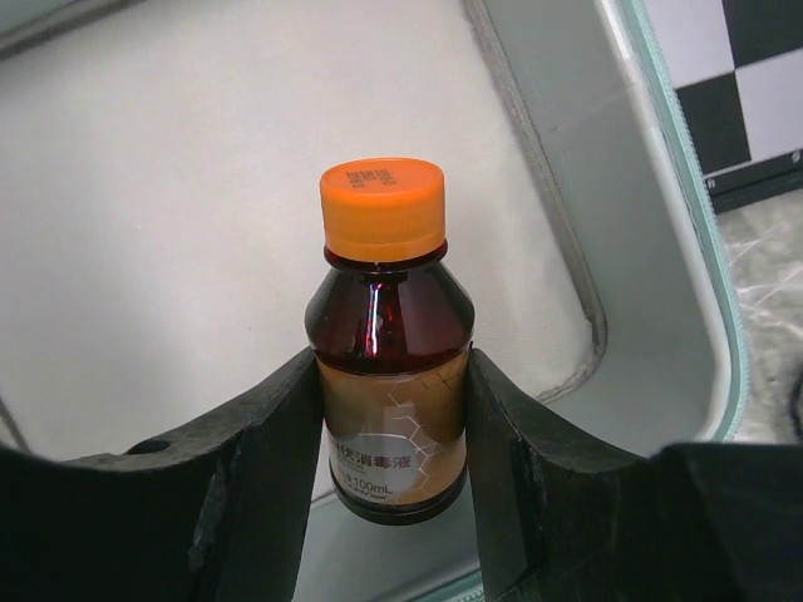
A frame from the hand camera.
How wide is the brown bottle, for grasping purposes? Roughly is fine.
approximately 4 cm
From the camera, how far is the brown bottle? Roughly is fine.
approximately 11 cm
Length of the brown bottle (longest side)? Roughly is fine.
approximately 10 cm
